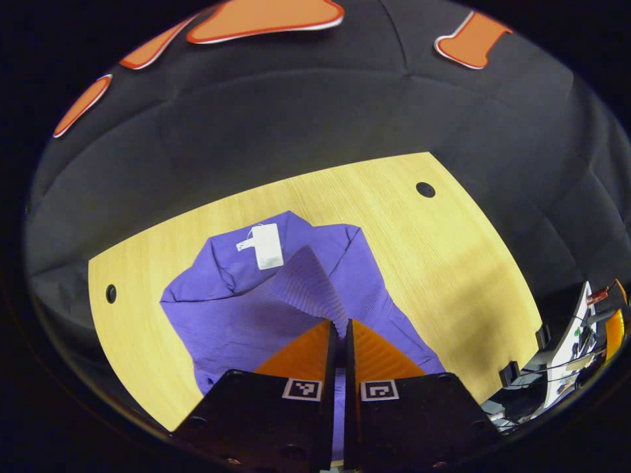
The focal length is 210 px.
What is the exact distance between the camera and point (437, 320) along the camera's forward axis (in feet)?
1.032

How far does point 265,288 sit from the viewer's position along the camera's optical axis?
0.337 meters

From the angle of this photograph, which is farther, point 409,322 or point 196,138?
point 409,322

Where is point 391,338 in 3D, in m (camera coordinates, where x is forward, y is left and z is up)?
(0.306, -0.127, -0.201)

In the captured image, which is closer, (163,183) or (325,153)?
(163,183)

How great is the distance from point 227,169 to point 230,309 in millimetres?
290

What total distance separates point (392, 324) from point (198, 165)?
0.463 meters

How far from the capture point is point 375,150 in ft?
1.545

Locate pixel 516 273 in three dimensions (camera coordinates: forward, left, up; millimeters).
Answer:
(345, -509, -105)

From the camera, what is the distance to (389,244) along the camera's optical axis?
0.401 meters

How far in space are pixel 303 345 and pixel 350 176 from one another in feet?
1.531

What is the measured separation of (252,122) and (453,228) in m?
0.478

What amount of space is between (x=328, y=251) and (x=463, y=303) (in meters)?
0.303

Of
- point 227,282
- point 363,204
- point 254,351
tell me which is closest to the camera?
point 254,351

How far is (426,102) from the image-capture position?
30.4 centimetres

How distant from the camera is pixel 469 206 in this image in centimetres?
44.5

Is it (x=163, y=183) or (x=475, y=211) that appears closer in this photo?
(x=163, y=183)

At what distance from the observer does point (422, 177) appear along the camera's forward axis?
0.497 meters

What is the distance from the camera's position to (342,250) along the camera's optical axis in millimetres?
396

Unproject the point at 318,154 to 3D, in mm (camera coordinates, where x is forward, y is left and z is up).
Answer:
(424, -3, 201)

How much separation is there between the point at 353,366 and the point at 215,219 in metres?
0.454

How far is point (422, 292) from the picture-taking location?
34.5 centimetres

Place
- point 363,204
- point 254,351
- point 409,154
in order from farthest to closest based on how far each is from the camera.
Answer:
point 409,154, point 363,204, point 254,351
